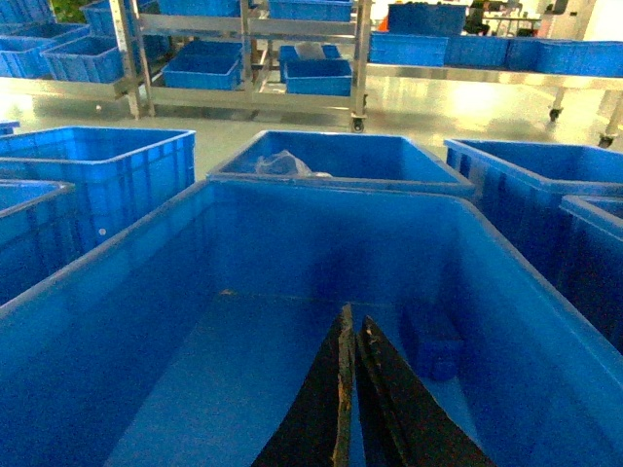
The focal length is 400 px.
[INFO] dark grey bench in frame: NO
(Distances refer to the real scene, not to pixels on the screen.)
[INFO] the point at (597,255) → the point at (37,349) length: 0.501m
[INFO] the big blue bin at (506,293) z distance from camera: 0.305m
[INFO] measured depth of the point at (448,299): 0.441m
